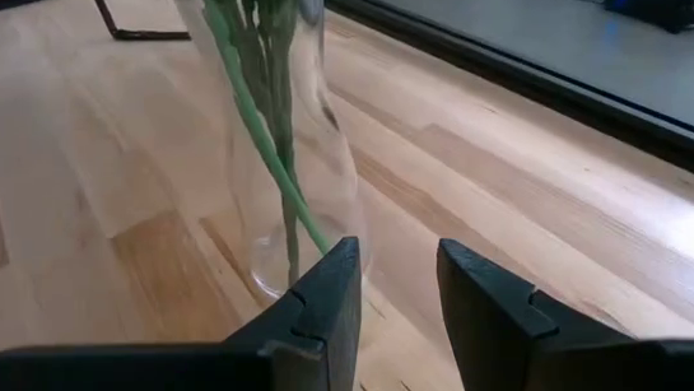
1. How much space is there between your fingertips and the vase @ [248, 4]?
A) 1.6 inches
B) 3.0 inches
B
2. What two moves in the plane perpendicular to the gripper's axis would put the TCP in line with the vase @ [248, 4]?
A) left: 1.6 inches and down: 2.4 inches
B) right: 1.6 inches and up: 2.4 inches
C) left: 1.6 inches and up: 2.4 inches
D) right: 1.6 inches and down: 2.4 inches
C
